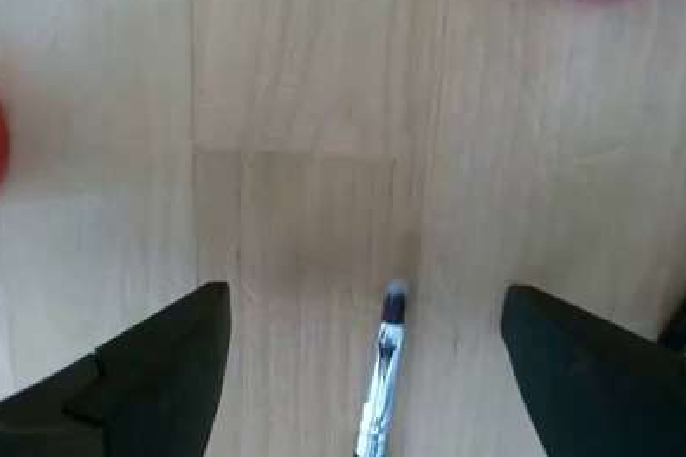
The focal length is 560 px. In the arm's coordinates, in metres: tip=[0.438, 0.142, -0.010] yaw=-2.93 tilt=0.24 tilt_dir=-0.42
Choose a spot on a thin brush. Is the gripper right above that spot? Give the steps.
Thin brush: at (375, 407)
Going straight down, the gripper lands at: (377, 303)
Error right in the image ≈ 0.000 m
Error up in the image ≈ -0.023 m
Image right, in the arm's axes = (cos(yaw), sin(yaw)) = (cos(-2.93), sin(-2.93)) = (-0.978, -0.210)
Image up, in the arm's axes = (-sin(yaw), cos(yaw)) = (0.210, -0.978)
Move = error right × image right + error up × image up = 0.000 × (-0.978, -0.210) + (-0.023) × (0.210, -0.978) = (-0.005, 0.022) m
New position = tip + move = (0.438, 0.142) + (-0.005, 0.022) = (0.433, 0.164) m
Distance to move = √((-0.005)² + 0.022²) = 0.023 m
Lined up (within 0.02 m)? 0.023 ≥ 0.02, so no
